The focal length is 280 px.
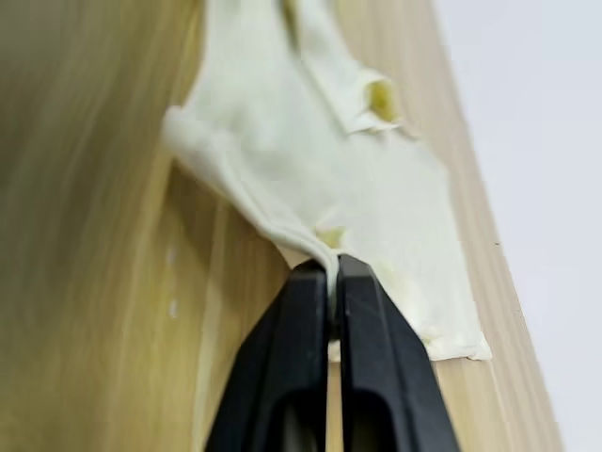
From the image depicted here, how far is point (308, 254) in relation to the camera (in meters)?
0.086

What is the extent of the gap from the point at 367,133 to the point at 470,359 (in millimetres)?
260

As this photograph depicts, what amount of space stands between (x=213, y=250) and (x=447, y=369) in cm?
25.1

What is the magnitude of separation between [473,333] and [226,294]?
30.2cm

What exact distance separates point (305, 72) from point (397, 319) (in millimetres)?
213

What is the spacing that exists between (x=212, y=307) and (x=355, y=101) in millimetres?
224

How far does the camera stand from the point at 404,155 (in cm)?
31.8

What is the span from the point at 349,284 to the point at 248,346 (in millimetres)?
28

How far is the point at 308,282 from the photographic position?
0.074 m

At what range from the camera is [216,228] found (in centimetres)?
13.4

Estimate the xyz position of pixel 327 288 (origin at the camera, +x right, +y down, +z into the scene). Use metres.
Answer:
(0.006, 0.013, 0.077)

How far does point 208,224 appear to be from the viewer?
0.131 meters

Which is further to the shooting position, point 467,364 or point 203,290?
point 467,364

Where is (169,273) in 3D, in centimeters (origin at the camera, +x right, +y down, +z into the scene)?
(-5.4, 1.3, 11.5)

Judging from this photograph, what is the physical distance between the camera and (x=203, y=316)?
0.397ft

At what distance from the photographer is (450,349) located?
0.276m

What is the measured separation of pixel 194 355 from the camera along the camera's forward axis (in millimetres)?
116

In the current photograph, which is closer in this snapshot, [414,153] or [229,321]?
[229,321]

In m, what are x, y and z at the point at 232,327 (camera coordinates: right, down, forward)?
(-0.031, 0.037, 0.125)

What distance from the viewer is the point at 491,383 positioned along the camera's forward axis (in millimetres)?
331
